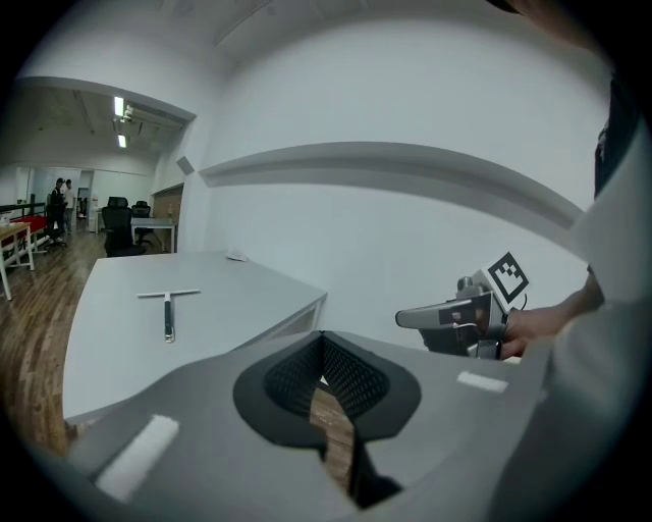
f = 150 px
Which of these two is further from the camera: pixel <278, 304>, pixel <219, 254>? Answer in JSON.
Answer: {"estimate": "pixel <219, 254>"}
Length of the straight line joining pixel <335, 246> and pixel <401, 304> in cm? Answer in JSON.
Answer: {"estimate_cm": 45.1}
How far away from the viewer does pixel <328, 302> sit in cm? Answer in JSON.
Answer: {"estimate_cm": 86.4}
Work out how far pixel <401, 304> is from the camera's viewpoint. (Unit: cm) Answer in JSON.
Answer: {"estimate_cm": 69.1}
What distance separates pixel <328, 302> from pixel <209, 278> in cm? Answer in JSON.
Answer: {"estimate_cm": 65.0}
What distance separates pixel <335, 246> from the camera in cm? Answer in JSON.
Answer: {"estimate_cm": 82.1}
